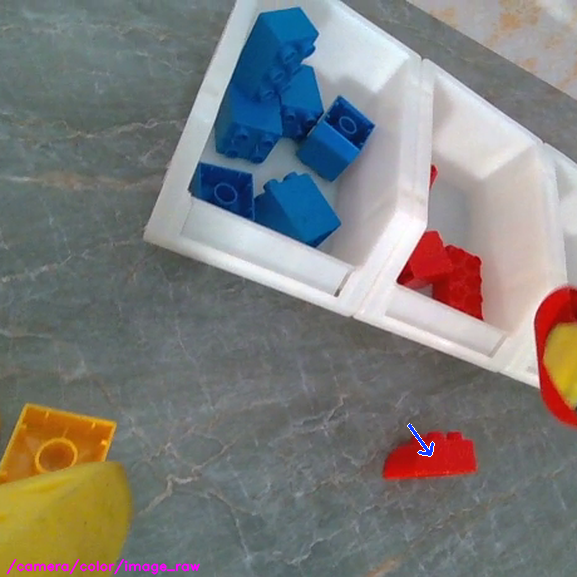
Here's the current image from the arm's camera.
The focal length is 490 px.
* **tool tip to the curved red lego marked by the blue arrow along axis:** 145 millimeters.
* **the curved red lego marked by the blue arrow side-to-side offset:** Right 36 millimeters.
